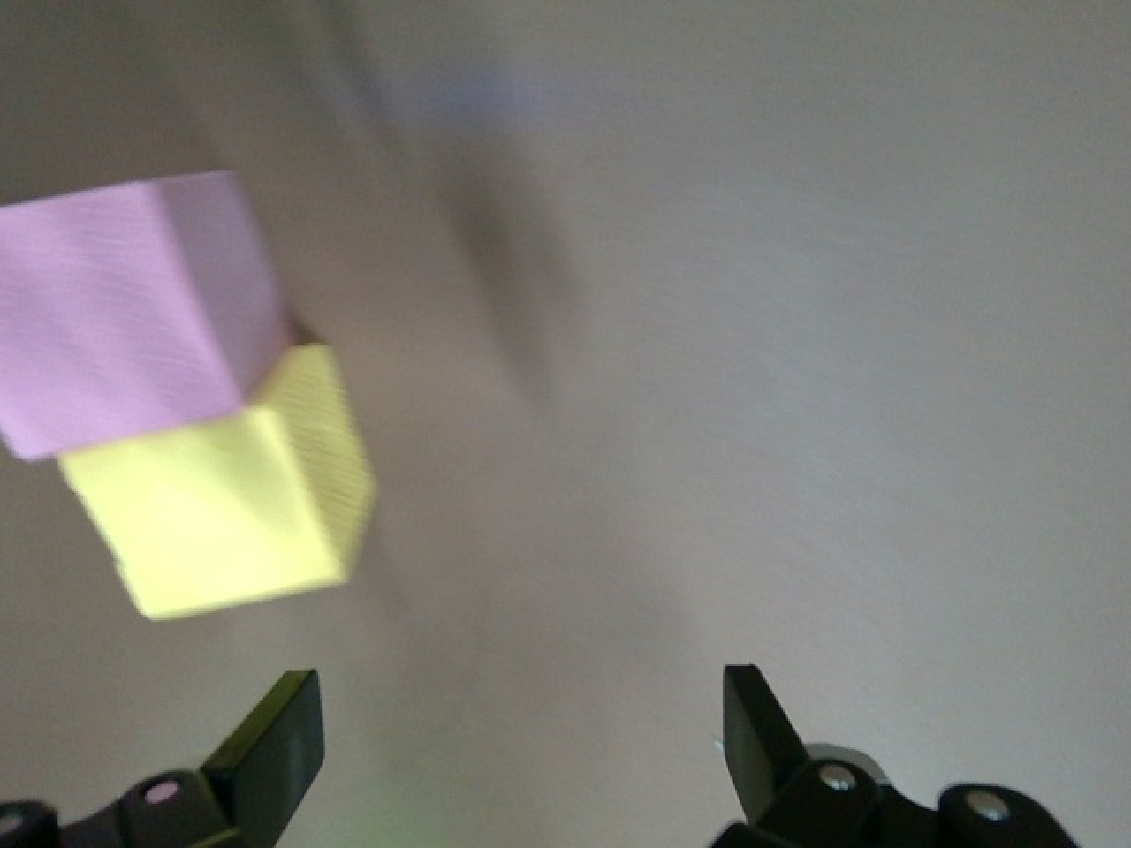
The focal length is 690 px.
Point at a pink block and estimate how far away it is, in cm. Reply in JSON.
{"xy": [144, 310], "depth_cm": 16.3}
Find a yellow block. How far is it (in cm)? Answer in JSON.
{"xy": [244, 507], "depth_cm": 20.0}
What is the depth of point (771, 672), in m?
0.305
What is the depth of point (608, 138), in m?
0.209
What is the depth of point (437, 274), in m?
0.225
